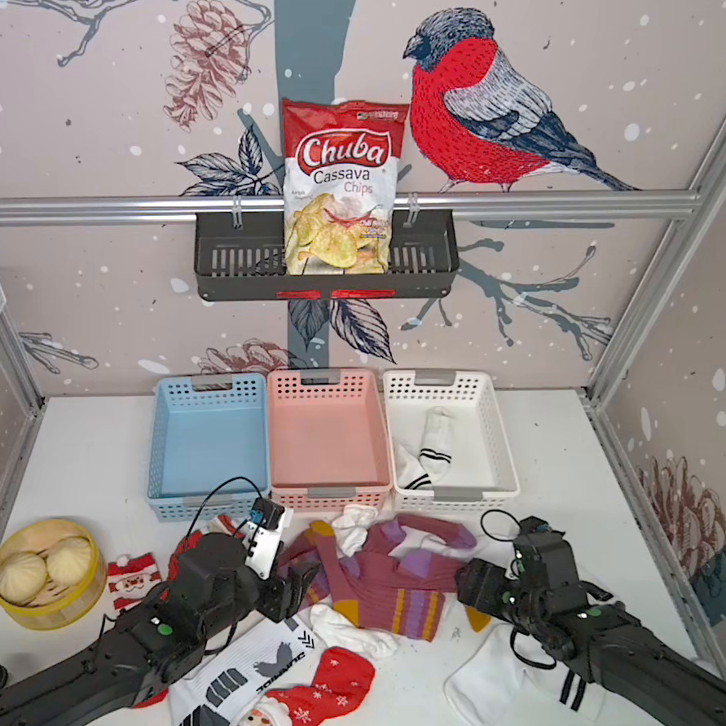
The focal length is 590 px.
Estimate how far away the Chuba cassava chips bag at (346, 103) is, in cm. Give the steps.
Actual span: about 18.7 cm
Endpoints: (282, 100), (410, 106)
Span in the image = sqrt((410 - 282)^2 + (106 - 100)^2) = 128 px
Depth = focal length * actual span / span in the image = 590 * 18.7 / 128 = 86.2 cm
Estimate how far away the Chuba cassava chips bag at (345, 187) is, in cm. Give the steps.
Actual span: about 25.0 cm
Endpoints: (345, 100), (345, 274)
Span in the image = 274 - 100 = 174 px
Depth = focal length * actual span / span in the image = 590 * 25.0 / 174 = 84.8 cm
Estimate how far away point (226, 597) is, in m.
0.641
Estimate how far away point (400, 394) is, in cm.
119.9
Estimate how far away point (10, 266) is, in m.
1.062
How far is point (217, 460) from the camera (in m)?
1.131
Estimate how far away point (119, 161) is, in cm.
91.7
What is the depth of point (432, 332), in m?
1.192
